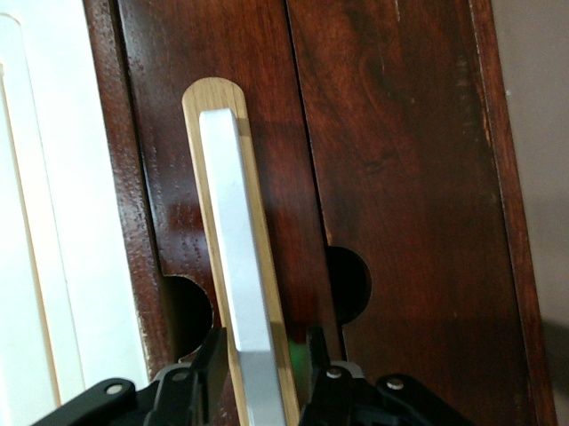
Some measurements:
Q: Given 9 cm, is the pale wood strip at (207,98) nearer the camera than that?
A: nope
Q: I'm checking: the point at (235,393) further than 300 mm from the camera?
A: nope
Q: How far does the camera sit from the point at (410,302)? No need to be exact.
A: approx. 18 cm
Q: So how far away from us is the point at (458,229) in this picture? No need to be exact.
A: approx. 18 cm
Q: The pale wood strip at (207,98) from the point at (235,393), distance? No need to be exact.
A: approx. 14 cm
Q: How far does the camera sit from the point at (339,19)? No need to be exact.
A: approx. 17 cm
